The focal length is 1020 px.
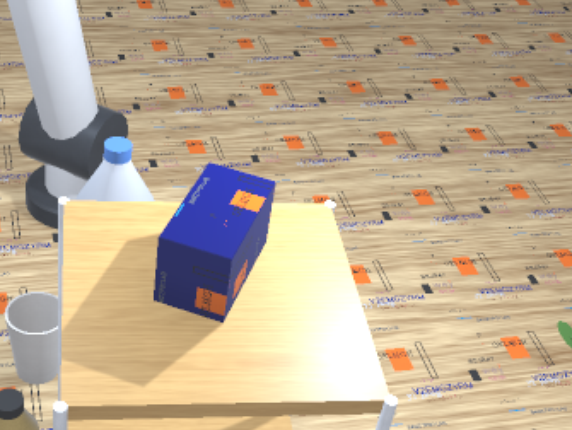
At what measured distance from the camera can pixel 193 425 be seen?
3.850 feet

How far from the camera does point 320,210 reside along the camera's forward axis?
102.1 centimetres

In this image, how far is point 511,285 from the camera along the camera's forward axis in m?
1.483

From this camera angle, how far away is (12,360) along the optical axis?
1.233m
